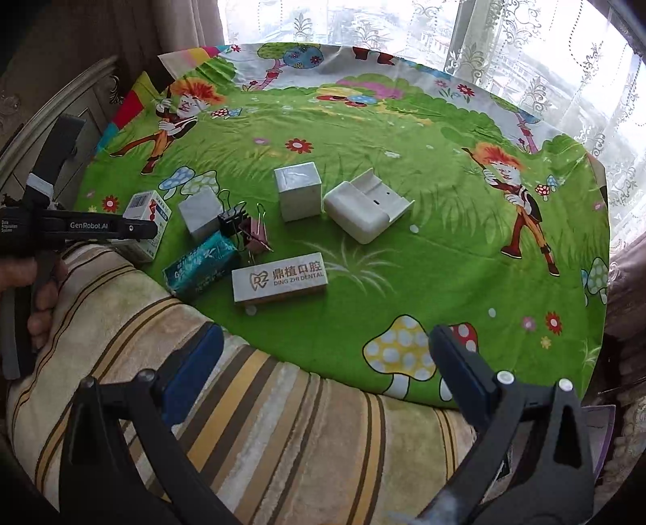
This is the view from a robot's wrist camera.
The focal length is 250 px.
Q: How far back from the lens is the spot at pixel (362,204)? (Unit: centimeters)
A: 23.2 cm
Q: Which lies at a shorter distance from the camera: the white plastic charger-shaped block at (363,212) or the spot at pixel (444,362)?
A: the spot at pixel (444,362)
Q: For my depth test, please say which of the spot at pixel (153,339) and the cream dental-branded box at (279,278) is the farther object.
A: the cream dental-branded box at (279,278)
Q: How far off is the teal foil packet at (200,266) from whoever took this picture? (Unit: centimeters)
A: 19.3 cm
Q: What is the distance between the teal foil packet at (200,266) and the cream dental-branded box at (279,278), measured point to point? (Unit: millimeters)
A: 70 mm
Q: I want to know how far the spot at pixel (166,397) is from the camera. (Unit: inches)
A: 2.2 in
